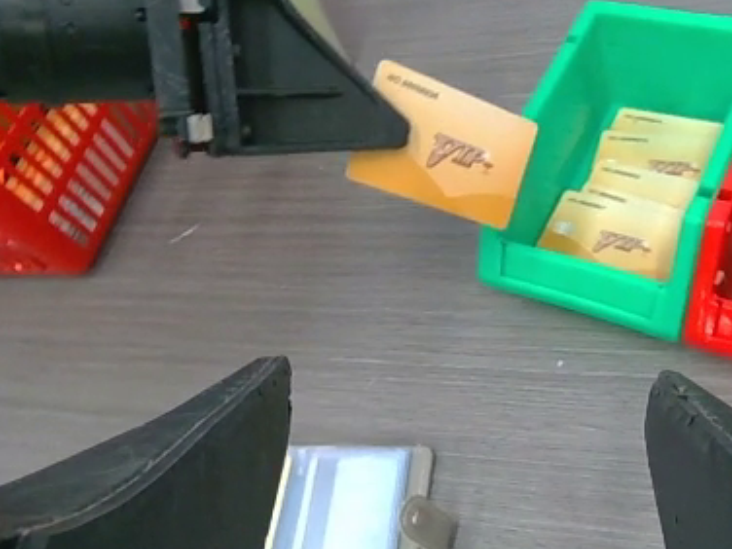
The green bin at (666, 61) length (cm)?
18.5 cm
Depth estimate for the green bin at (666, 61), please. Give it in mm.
461 mm
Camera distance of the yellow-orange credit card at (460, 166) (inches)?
13.3 in
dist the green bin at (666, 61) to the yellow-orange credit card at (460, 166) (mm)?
193 mm
